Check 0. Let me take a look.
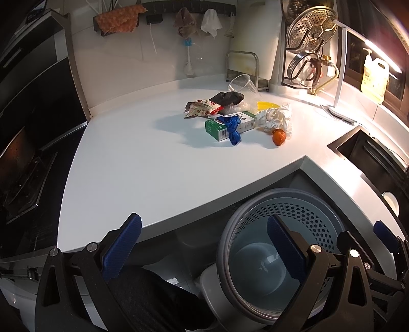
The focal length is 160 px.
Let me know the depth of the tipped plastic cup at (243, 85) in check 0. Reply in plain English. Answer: 33.3 centimetres from the camera.
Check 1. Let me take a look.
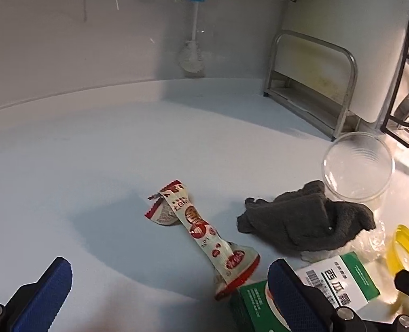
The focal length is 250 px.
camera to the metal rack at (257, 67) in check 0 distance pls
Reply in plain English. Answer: Maybe 47.7 centimetres.
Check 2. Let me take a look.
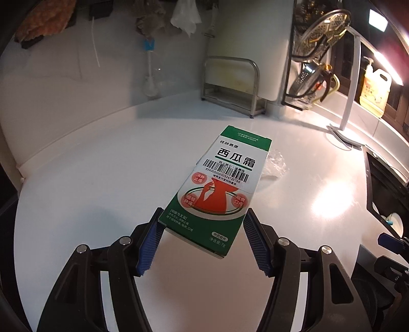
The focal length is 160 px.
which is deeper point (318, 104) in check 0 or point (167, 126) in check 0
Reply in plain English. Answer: That's point (318, 104) in check 0.
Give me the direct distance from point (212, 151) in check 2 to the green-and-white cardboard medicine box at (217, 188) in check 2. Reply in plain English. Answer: It's about 3.8 centimetres.
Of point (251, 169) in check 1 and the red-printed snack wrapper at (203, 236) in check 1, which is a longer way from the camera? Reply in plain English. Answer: That's point (251, 169) in check 1.
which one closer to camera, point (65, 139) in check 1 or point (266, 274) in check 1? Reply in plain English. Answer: Pretty sure it's point (266, 274) in check 1.
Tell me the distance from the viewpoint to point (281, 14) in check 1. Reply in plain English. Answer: Depth: 45.4 centimetres.
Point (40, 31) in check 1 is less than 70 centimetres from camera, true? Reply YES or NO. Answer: YES
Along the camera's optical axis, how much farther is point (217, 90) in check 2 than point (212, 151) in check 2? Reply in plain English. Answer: My estimate is 39.4 centimetres.
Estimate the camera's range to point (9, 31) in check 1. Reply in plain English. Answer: I'd estimate 26.5 centimetres.
